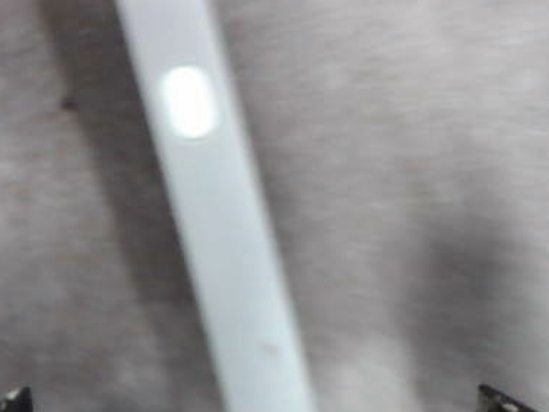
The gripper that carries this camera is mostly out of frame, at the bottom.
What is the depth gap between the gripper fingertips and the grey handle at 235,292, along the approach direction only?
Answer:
Close to 3.0 centimeters.
